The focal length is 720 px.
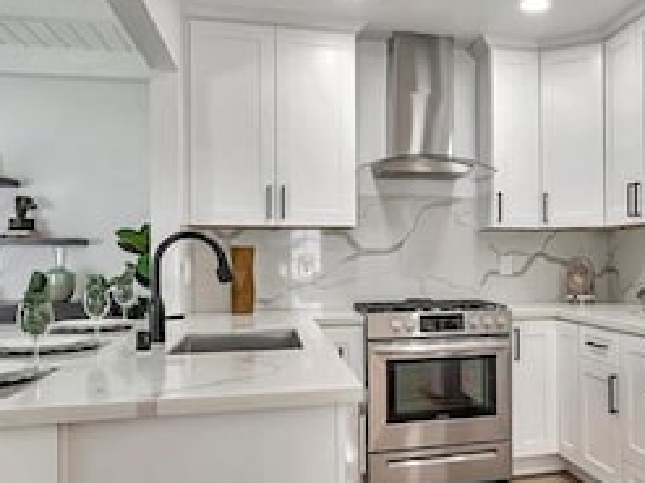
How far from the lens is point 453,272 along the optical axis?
442cm

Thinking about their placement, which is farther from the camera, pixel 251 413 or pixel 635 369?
pixel 635 369

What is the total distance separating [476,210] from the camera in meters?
4.37

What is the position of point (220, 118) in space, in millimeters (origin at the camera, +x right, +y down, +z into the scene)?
(-468, -627, 4016)

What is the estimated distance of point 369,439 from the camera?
12.0ft

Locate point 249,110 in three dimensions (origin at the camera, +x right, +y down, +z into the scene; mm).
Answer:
(-330, -678, 4035)

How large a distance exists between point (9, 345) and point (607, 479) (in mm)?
2541

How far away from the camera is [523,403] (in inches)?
150

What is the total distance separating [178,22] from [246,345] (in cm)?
175

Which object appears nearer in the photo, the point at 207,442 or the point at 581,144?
the point at 207,442

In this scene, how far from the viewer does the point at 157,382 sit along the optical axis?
186 centimetres

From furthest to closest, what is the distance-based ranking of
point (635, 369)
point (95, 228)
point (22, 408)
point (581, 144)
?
point (95, 228)
point (581, 144)
point (635, 369)
point (22, 408)

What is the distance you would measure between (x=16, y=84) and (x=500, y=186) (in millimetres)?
3874

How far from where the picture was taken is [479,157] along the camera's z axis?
425 cm

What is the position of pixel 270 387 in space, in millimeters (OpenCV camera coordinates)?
(-100, 334, 1710)

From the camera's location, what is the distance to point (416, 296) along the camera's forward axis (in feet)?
14.4

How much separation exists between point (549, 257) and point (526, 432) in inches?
47.3

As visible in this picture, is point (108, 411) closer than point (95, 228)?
Yes

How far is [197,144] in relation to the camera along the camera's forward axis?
13.1 ft

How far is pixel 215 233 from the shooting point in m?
4.44

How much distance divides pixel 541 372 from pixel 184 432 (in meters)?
2.64

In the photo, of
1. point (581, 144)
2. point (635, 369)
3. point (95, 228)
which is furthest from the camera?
point (95, 228)

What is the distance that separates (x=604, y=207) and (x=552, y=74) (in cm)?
87
